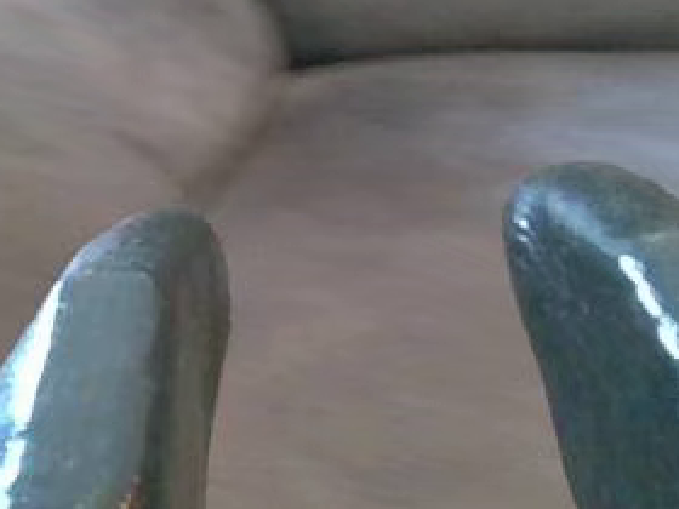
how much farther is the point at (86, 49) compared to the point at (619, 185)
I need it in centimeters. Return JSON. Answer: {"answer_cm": 37.1}
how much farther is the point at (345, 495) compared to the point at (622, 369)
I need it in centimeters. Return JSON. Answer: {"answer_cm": 25.5}
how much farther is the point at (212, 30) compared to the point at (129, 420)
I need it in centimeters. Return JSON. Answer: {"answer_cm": 53.4}
